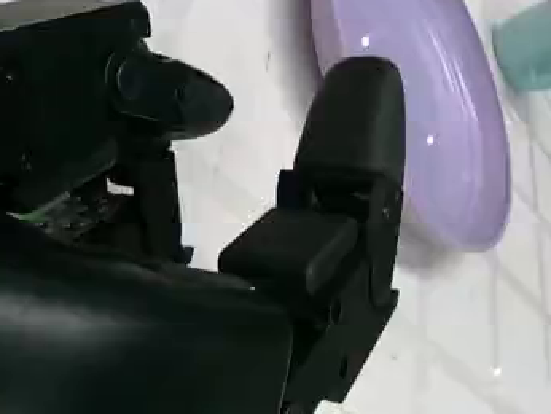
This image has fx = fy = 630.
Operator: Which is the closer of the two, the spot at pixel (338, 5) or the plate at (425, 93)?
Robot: the spot at pixel (338, 5)
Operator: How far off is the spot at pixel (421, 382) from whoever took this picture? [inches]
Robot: 12.0 in
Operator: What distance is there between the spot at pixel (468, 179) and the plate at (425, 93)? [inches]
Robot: 2.3 in
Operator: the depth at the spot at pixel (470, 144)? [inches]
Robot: 15.2 in
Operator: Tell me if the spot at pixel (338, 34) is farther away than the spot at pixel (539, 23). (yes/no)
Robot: no
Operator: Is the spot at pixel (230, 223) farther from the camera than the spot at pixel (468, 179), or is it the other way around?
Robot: the spot at pixel (468, 179)
